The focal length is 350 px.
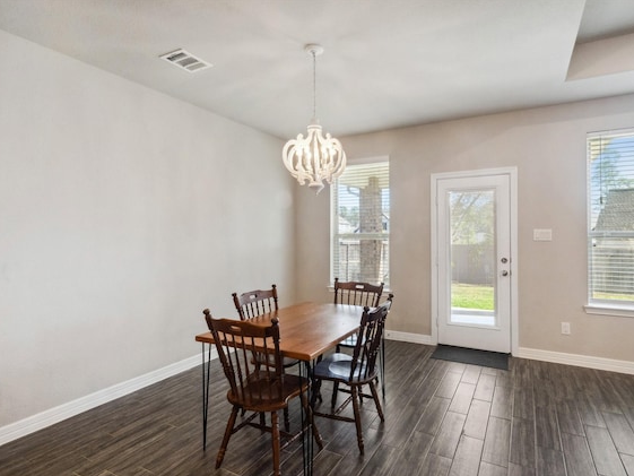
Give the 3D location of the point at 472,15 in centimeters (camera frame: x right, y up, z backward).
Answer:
(99, 141, -218)

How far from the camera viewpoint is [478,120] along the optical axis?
4.02 meters

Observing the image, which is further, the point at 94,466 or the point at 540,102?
the point at 540,102

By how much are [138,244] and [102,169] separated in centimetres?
71

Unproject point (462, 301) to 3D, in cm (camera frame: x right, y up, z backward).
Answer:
(175, -76, -410)

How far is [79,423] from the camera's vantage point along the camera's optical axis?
2.66 metres

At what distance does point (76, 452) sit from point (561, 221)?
15.0 ft

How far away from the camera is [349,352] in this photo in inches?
147

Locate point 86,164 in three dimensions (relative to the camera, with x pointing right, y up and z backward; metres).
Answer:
(-1.84, 0.59, -2.90)

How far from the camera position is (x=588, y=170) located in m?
3.48

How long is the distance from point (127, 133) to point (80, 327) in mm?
1668

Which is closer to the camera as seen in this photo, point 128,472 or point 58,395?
point 128,472

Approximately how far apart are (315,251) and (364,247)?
746 millimetres

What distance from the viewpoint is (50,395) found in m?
2.67

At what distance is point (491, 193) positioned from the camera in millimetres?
3947

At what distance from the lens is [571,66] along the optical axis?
3.00 m

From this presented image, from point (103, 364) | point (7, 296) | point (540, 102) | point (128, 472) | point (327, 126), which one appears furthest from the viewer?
point (327, 126)

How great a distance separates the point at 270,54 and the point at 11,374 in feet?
9.56

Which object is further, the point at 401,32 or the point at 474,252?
the point at 474,252

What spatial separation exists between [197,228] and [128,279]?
880 mm

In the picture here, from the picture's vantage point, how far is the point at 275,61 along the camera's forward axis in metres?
2.83

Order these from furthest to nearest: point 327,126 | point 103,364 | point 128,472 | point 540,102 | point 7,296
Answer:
1. point 327,126
2. point 540,102
3. point 103,364
4. point 7,296
5. point 128,472

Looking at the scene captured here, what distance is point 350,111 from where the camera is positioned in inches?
154
